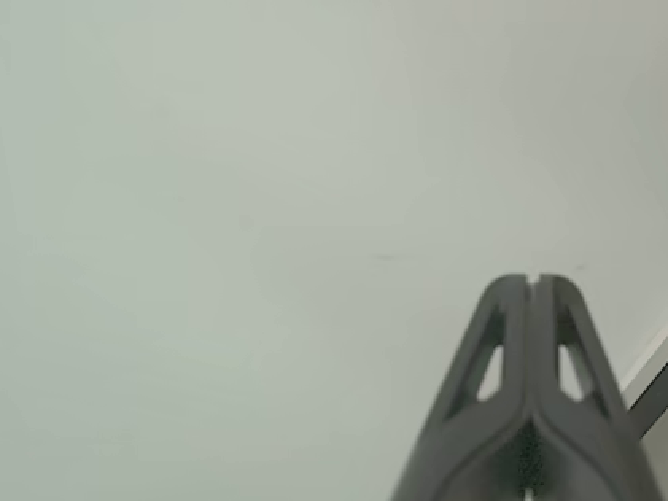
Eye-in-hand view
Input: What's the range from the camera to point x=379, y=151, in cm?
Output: 71.3 cm.
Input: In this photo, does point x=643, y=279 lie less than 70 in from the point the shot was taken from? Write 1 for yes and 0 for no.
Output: 1
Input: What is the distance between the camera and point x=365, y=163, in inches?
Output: Approximately 28.4 in.
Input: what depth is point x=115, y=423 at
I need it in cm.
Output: About 91.0 cm from the camera.
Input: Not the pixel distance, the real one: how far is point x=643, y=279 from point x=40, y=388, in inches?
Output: It comes to 24.9 in.
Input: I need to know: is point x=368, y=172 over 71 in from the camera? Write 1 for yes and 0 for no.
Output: 0
